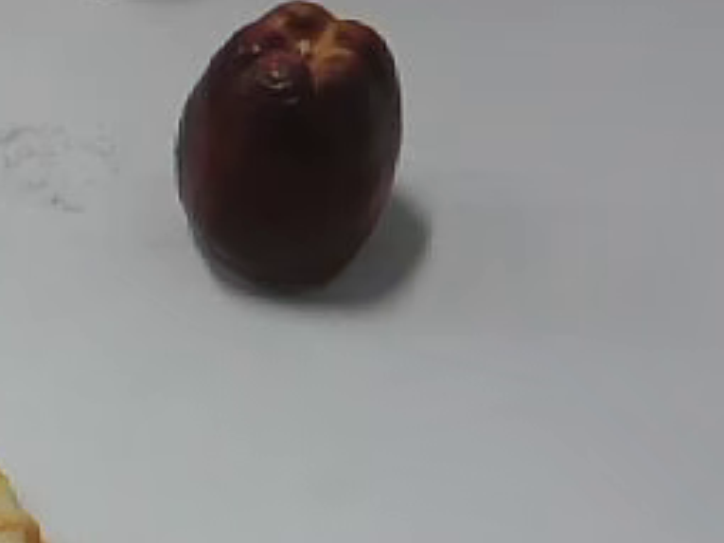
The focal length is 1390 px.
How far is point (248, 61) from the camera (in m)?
0.410
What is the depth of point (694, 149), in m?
0.489
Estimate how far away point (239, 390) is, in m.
0.435
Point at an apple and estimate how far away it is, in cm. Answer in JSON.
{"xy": [291, 117], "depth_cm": 40.4}
